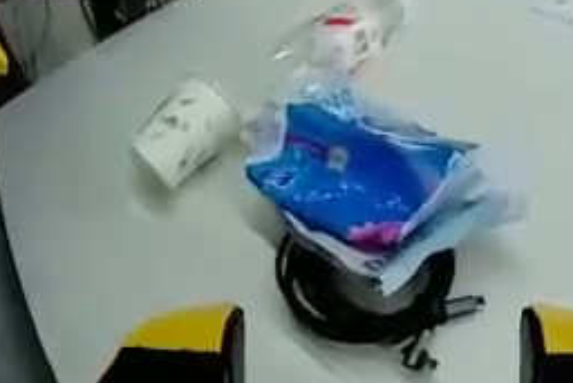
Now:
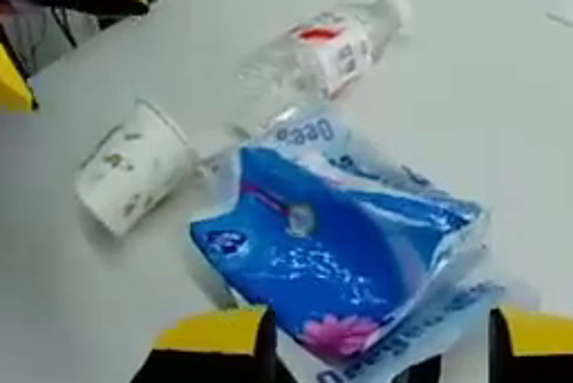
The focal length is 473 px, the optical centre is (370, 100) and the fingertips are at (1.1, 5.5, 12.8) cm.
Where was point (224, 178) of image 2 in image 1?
[269, 133]
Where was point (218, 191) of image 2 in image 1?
[260, 148]
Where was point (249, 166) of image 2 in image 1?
[294, 119]
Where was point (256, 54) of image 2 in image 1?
[283, 38]
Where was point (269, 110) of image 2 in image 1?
[299, 84]
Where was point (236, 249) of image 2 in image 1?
[286, 183]
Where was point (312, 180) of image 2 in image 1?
[347, 126]
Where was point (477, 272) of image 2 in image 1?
[479, 185]
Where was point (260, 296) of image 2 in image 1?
[311, 215]
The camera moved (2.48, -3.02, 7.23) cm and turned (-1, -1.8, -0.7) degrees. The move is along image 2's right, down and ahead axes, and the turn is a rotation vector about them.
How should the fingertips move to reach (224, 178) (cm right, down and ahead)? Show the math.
In image 1: (269, 133)
Lens distortion: small
Without the rotation = (269, 133) rotated by (1, 1.8, 0.7) degrees = (284, 123)
Shift in x = 284 − 224 = 60 px
Pixels from centre = 284 − 370 = -86 px
Depth = (focal length × move right − pixels from centre × move ahead) ÷ shift = (473 × 2.48 − (-86) × 7.23) ÷ 60 = (1173.04 − (-621.78)) ÷ 60 = 1794.82 ÷ 60 = 29.9 cm
Right of the camera ≈ -9.6 cm
Down from the camera ≈ 5.1 cm
Offset = (right, down, depth) − fingertips = (-9.6, 5.1, 29.9) − (1.1, 5.5, 12.8) = (-10.7, -0.4, 17.1) cm
Between the fingers? no
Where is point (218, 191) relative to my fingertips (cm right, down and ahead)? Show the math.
In image 1: (260, 148)
Lens distortion: too large to triangulate
Depth ≈ 29.8 cm
Right of the camera ≈ -10.1 cm
Down from the camera ≈ 6.1 cm
Offset = (right, down, depth) − fingertips = (-10.1, 6.1, 29.8) − (1.1, 5.5, 12.8) = (-11.2, 0.6, 17.0) cm
Between the fingers? no
